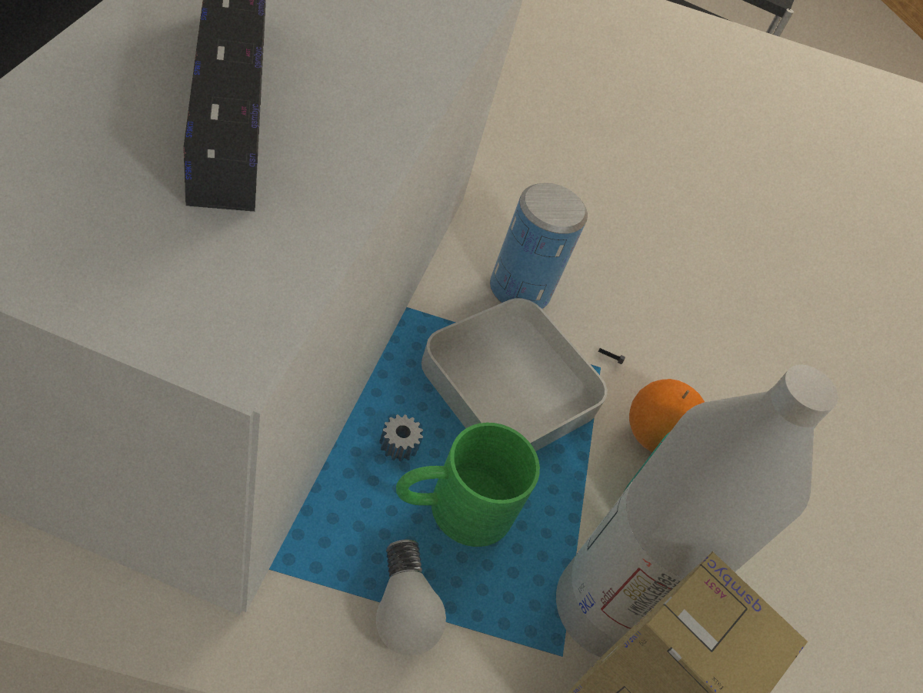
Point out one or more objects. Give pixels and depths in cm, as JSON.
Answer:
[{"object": "box", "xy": [225, 106], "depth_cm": 48.8}, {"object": "gear", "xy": [401, 437], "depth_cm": 72.4}]

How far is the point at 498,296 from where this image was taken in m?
0.867

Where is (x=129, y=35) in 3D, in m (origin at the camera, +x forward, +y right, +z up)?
(0.579, -0.224, 0.210)

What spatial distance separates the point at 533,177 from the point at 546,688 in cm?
58.3

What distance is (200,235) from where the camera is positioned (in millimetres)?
485

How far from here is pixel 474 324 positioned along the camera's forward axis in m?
0.829

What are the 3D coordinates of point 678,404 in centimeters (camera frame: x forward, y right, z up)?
(75.7, 19.1, -5.1)

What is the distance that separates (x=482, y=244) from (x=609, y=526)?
0.407 m

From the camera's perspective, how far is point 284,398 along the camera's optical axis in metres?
0.463

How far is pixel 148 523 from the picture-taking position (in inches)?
21.94

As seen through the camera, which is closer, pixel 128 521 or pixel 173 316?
pixel 173 316

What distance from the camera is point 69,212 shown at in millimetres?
474

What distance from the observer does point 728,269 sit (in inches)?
38.74

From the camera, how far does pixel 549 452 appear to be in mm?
774

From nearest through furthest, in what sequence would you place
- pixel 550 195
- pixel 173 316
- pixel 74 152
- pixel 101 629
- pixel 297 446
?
1. pixel 173 316
2. pixel 74 152
3. pixel 297 446
4. pixel 101 629
5. pixel 550 195

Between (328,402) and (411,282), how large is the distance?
8.75 inches

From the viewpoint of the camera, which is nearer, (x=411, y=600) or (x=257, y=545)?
(x=257, y=545)

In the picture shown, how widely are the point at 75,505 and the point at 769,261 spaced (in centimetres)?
78.5
